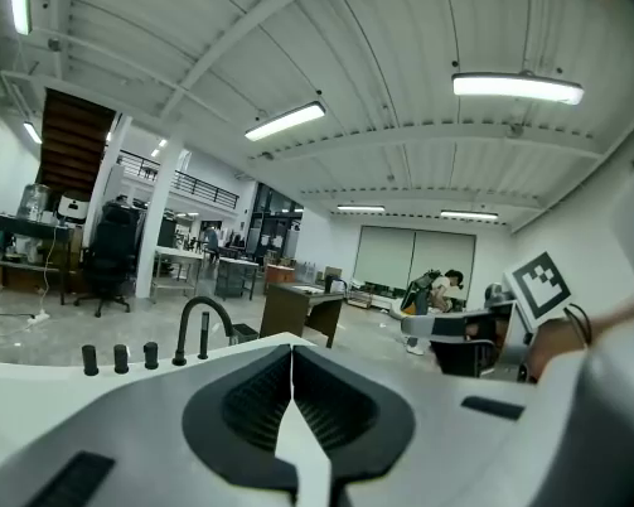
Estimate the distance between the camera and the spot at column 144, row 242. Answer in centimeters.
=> It's about 211 cm away.
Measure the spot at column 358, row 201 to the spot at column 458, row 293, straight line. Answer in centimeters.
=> It's about 383 cm.
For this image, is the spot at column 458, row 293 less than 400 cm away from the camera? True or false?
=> False.
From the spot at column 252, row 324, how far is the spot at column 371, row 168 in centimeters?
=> ~341 cm
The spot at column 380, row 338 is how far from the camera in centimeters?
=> Roughly 325 cm from the viewpoint.
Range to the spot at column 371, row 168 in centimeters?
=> It's 342 cm away.
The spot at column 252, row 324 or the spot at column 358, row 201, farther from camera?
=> The more distant is the spot at column 358, row 201.
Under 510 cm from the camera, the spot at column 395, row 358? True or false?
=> True.
